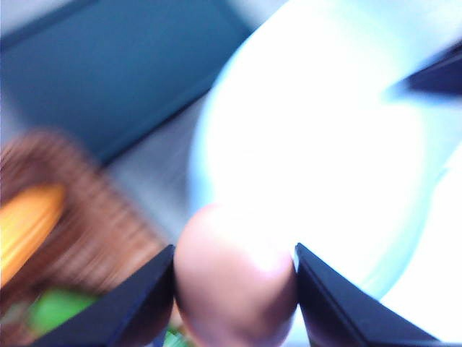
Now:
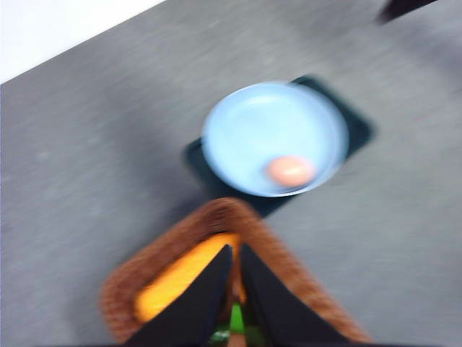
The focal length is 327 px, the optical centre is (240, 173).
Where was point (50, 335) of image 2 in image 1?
out of view
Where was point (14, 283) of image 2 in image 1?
out of view
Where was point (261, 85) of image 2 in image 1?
out of view
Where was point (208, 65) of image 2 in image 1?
out of view
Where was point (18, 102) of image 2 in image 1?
out of view
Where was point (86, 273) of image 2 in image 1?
out of view
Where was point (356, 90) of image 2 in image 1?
out of view
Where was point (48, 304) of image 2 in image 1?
out of view
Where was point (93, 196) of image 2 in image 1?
out of view
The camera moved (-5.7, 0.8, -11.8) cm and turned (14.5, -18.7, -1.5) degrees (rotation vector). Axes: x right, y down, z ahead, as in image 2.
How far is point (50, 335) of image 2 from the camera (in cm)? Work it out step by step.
In image 1: out of view, so can't triangulate
Depth by eye ~ 40.4 cm
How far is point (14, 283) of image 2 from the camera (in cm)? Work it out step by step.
In image 1: out of view, so can't triangulate
Depth by eye ~ 43.7 cm
